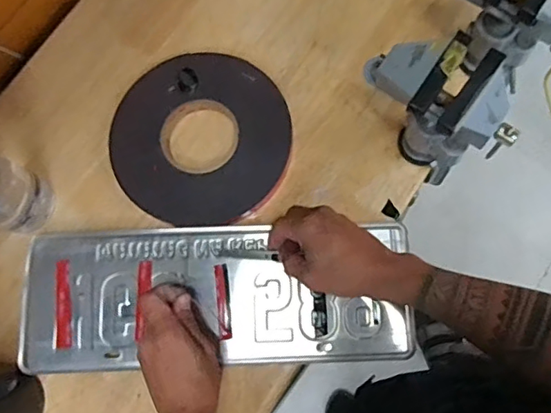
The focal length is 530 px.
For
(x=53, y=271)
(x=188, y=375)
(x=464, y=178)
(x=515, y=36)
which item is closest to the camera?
(x=188, y=375)

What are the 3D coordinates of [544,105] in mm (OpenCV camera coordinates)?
(680, -257, 1291)

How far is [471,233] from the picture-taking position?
1.265 meters

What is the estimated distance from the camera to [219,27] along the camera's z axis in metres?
0.616

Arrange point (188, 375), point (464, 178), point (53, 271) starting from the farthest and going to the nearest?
1. point (464, 178)
2. point (53, 271)
3. point (188, 375)

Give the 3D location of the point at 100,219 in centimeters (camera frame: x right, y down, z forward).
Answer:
(-18.5, 1.4, 57.3)

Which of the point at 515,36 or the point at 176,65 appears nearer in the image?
the point at 515,36

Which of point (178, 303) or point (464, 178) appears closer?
point (178, 303)

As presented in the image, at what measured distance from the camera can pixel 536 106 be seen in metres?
1.283

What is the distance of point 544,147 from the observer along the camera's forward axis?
1309 millimetres

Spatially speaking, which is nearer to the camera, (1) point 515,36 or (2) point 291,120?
(1) point 515,36

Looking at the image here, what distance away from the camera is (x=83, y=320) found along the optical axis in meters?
0.537

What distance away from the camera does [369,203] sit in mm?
547

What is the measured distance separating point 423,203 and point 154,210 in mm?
889

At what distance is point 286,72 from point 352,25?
0.095 metres

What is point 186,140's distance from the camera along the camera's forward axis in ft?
1.897

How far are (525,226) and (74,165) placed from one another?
1100 millimetres

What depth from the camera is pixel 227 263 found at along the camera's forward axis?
21.13 inches

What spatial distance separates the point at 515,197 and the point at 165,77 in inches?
40.08

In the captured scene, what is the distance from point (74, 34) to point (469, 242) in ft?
3.272

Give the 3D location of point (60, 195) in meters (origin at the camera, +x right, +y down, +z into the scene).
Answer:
(-0.235, -0.013, 0.596)

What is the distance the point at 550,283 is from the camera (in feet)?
4.147

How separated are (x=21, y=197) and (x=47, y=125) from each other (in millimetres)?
107
